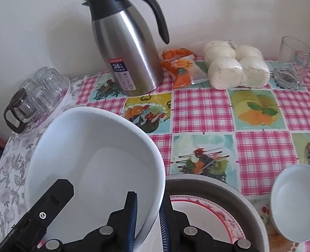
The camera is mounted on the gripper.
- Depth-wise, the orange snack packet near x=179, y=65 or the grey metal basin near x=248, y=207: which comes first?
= grey metal basin
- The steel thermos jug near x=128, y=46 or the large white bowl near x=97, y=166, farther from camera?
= steel thermos jug
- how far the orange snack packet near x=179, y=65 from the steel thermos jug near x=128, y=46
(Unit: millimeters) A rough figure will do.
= 130
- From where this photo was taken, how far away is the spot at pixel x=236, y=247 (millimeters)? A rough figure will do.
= 59
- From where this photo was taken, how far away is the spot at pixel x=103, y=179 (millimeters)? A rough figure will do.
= 149
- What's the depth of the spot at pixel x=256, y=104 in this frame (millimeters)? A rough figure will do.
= 337
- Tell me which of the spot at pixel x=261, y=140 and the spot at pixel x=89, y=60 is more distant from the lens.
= spot at pixel x=89, y=60
